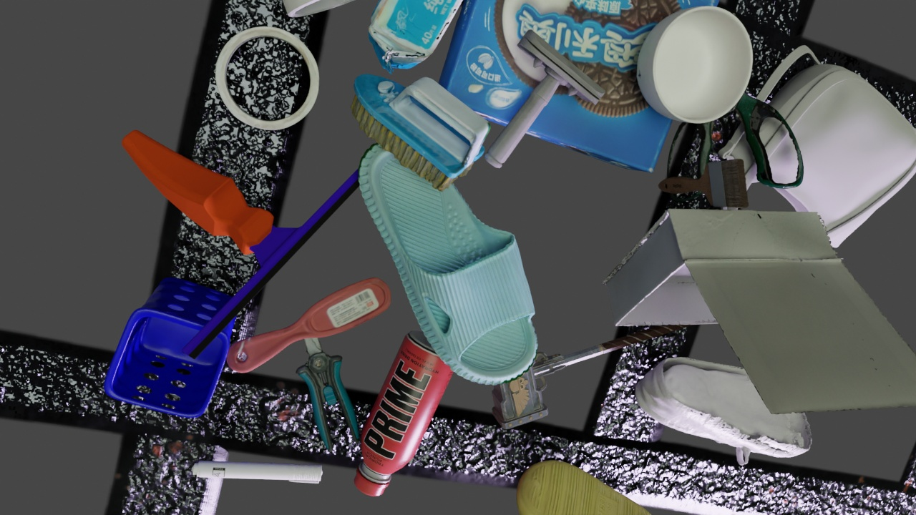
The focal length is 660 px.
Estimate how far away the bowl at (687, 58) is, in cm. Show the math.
Edges: (697, 6), (697, 123)
Actual size ≈ 11.1 cm
Apparent size = 123 − 6 = 117 px
Depth = focal length × actual size / apparent size = 660 × 11.1 / 117 = 62.6 cm
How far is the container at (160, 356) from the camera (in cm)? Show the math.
Edges: (194, 283), (152, 410)
Actual size ≈ 12.2 cm
Apparent size = √((194 − 152)² + (410 − 283)²) = 134 px
Depth = focal length × actual size / apparent size = 660 × 12.2 / 134 = 60.1 cm
